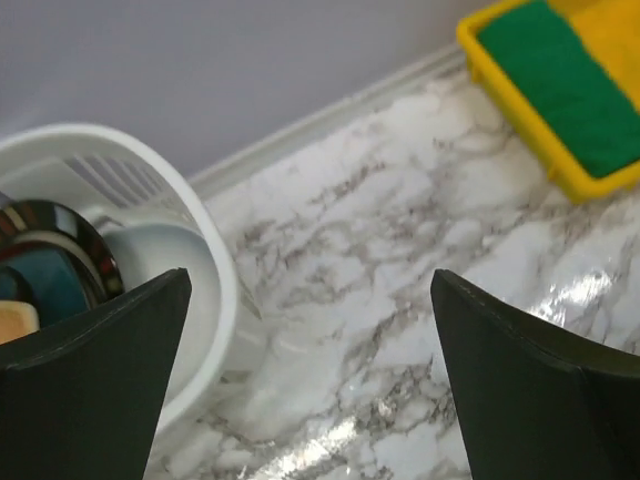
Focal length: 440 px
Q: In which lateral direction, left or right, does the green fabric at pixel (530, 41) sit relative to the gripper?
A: right
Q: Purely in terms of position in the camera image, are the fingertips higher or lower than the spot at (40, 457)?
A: higher
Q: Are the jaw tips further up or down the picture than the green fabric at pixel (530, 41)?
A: down
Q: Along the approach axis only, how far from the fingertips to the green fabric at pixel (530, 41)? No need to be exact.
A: 36 centimetres
